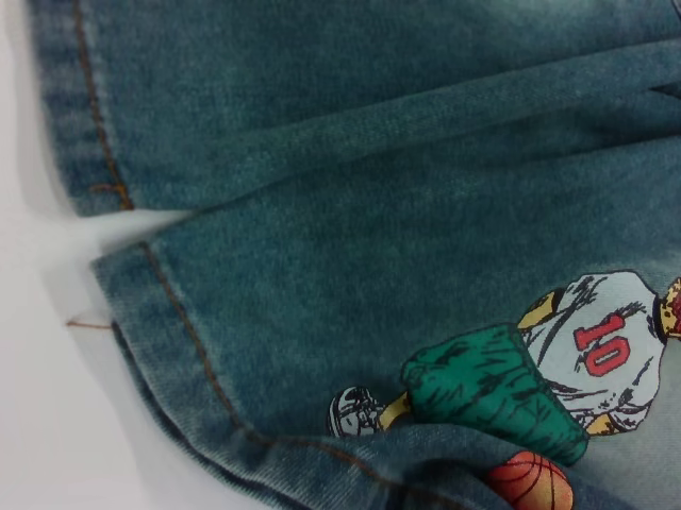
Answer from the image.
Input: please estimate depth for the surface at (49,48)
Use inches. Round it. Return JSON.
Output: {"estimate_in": 8}
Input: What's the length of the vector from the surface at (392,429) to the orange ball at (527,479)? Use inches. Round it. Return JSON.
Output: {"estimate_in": 2}
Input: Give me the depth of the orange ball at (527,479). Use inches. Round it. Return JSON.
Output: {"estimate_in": 8}
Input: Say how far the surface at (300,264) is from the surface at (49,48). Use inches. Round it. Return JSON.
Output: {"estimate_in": 4}
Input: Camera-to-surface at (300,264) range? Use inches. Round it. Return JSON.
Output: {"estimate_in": 8}
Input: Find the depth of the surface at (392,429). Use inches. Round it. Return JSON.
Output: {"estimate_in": 8}
